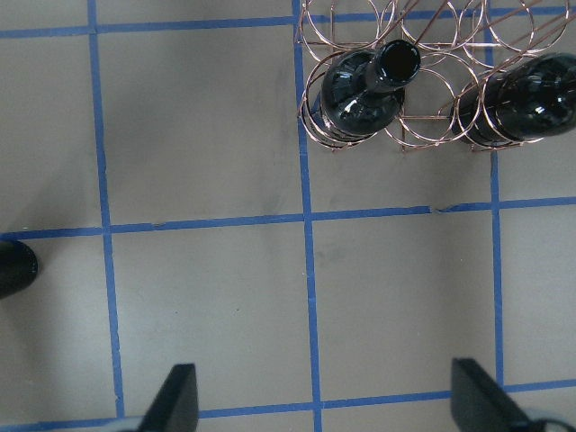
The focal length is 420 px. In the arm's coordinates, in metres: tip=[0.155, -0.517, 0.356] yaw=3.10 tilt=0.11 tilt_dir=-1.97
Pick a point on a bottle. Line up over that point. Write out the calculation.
Bottle: at (531, 99)
Going straight down, the gripper lands at: (290, 265)
Offset right in the picture ≈ 0.206 m
Offset up in the picture ≈ 0.158 m
Picture right, in the arm's axes = (cos(yaw), sin(yaw)) = (cos(3.10), sin(3.10)) = (-0.999, 0.042)
Picture up, in the arm's axes = (-sin(yaw), cos(yaw)) = (-0.042, -0.999)
Move = offset right × picture right + offset up × picture up = 0.206 × (-0.999, 0.042) + 0.158 × (-0.042, -0.999) = (-0.212, -0.149) m
New position = tip + move = (0.155, -0.517) + (-0.212, -0.149) = (-0.057, -0.666) m
Length of the move = √((-0.212)² + (-0.149)²) = 0.259 m
Lined up to begin with (within 0.02 m)? 0.259 ≥ 0.02, so no
